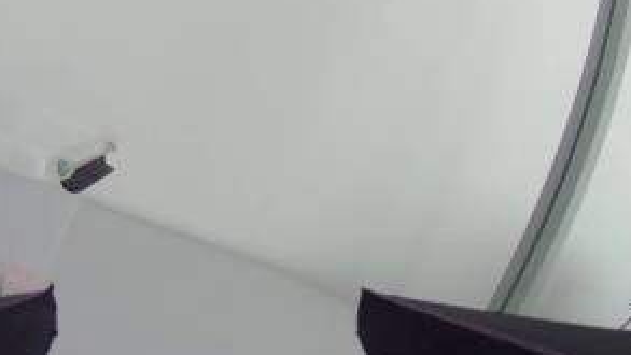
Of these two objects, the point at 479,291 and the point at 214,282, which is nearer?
the point at 214,282

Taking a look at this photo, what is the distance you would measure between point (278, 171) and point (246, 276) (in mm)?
188

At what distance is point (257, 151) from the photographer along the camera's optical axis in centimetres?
79.8

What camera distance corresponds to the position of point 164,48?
2.381 ft

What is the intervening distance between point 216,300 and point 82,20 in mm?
480

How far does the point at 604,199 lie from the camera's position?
1.019 meters

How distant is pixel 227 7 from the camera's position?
2.417 feet

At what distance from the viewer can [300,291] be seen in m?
0.760

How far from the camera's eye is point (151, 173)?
761 millimetres

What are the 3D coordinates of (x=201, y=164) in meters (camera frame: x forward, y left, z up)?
(0.779, 0.184, 0.021)

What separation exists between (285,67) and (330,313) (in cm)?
39.1

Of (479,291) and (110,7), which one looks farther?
(479,291)

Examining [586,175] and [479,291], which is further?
[479,291]

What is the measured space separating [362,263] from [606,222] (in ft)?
2.115

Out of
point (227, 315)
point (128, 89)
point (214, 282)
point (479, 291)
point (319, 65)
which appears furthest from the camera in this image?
point (479, 291)

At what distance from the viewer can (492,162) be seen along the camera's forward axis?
0.914 meters

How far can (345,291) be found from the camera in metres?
0.894

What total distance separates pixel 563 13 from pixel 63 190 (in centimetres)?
98.4

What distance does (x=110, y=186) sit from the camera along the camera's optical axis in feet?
2.458

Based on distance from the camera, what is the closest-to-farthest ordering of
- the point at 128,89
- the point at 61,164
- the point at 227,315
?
the point at 61,164, the point at 227,315, the point at 128,89

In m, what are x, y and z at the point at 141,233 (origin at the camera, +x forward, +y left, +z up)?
(0.699, 0.259, -0.085)

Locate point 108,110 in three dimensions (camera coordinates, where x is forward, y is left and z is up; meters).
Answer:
(0.724, 0.325, 0.108)

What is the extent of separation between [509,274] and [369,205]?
277mm
